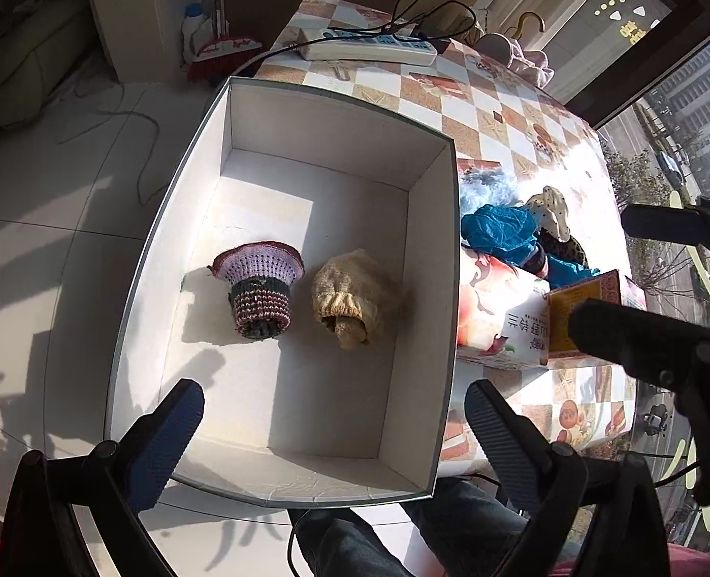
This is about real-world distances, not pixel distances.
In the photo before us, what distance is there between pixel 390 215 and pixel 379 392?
0.179 metres

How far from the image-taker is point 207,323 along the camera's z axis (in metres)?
0.244

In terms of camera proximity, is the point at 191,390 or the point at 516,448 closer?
the point at 516,448

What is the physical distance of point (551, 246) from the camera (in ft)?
1.136

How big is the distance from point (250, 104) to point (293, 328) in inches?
8.09

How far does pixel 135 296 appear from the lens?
0.488 feet

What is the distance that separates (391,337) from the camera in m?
0.288

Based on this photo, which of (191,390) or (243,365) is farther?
(243,365)

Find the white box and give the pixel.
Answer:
(451, 262)

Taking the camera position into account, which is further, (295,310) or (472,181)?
(472,181)

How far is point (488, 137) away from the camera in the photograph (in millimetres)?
415

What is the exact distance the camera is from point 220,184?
27.7 cm

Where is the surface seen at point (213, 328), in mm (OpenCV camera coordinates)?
(-120, 34, 244)

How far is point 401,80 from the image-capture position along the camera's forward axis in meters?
0.394

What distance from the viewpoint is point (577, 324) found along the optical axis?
78 millimetres

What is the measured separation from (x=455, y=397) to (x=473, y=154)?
12.72 inches

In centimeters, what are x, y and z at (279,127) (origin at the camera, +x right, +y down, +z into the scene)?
(-7.0, -15.4, 26.3)

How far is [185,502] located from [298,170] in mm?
874
